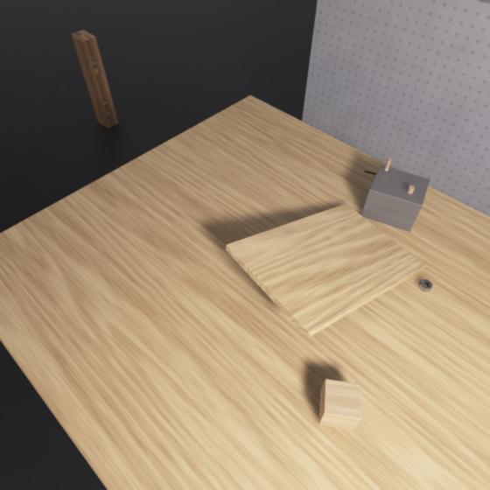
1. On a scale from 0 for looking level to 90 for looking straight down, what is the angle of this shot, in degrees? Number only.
50
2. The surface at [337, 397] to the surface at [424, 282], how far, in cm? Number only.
23.6
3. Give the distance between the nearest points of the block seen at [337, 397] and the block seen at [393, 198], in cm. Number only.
29.1
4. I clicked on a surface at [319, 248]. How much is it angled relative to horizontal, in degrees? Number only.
15
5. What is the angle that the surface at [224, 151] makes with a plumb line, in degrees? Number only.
90
